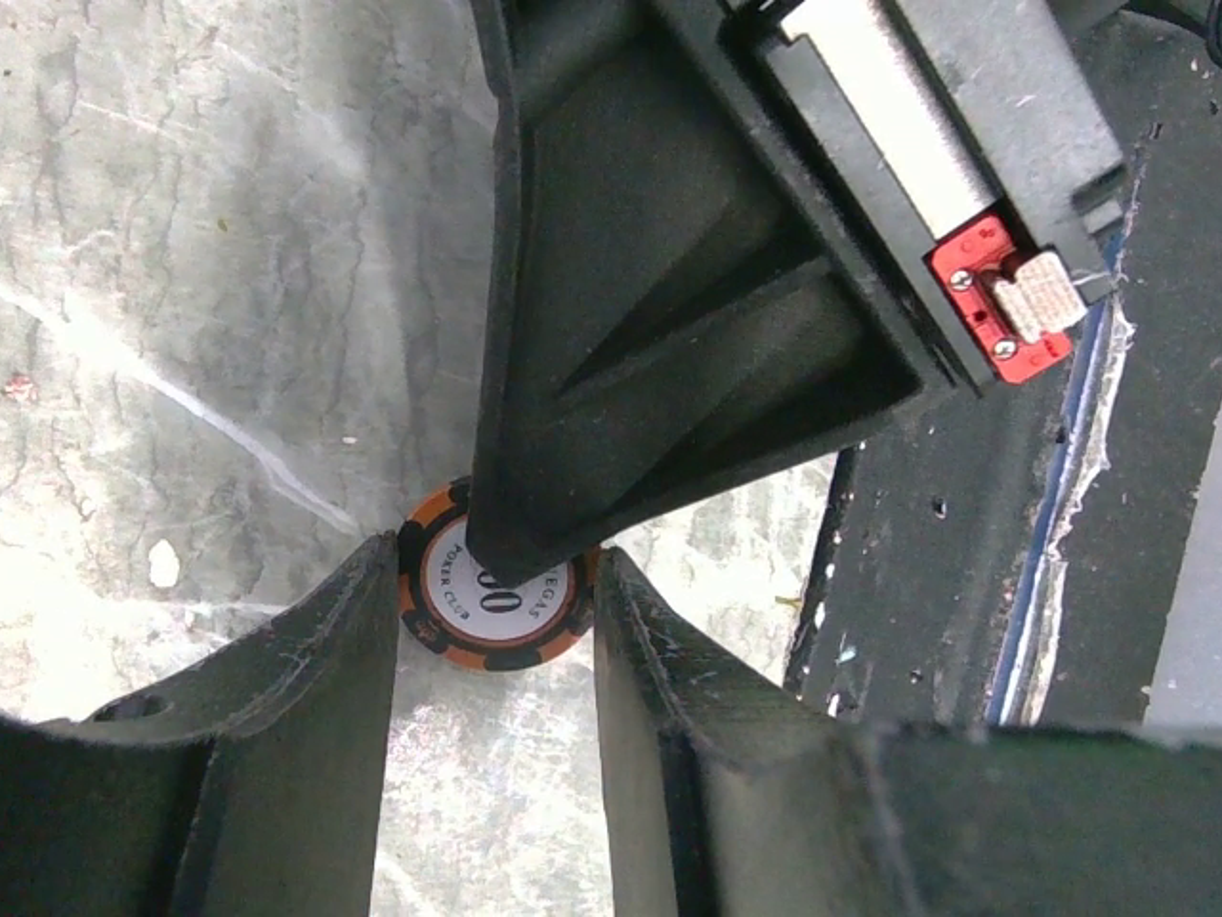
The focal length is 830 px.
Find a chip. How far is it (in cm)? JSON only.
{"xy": [501, 629], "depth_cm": 15.4}
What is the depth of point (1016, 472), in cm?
20.5
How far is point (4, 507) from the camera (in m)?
0.13
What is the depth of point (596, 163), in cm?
10.6
